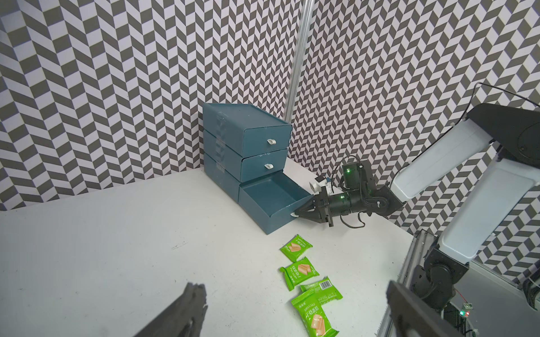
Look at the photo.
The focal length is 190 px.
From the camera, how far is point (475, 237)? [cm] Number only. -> 30.2
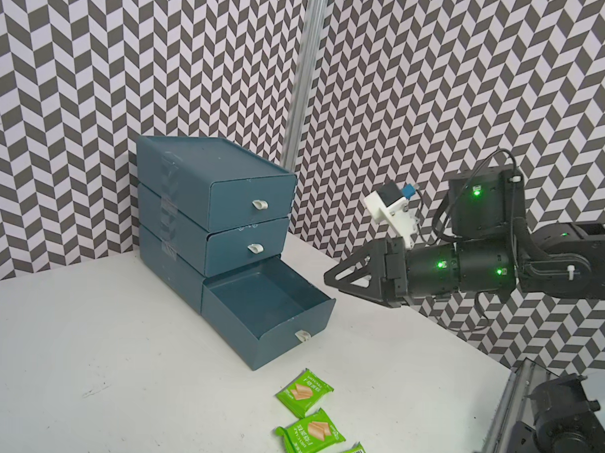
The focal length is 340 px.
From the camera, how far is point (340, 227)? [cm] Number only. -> 93.1
